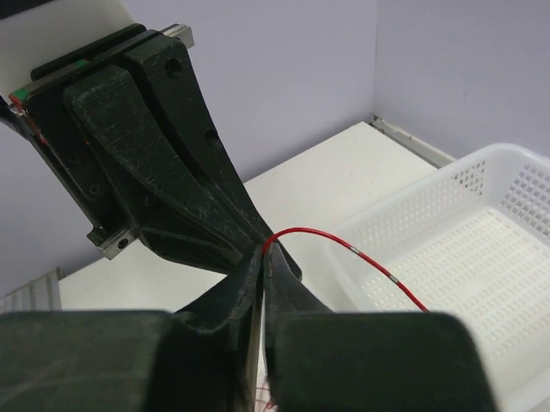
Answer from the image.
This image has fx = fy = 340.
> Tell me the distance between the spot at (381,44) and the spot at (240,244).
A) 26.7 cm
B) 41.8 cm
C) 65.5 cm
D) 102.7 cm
C) 65.5 cm
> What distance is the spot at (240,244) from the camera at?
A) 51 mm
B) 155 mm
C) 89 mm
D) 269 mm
B) 155 mm
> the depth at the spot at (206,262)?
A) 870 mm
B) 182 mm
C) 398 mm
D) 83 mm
B) 182 mm
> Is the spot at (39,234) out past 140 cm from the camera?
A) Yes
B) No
B) No
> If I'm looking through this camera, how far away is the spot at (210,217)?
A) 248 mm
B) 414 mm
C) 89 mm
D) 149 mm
D) 149 mm
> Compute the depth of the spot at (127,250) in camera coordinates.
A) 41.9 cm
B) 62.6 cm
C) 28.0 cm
B) 62.6 cm
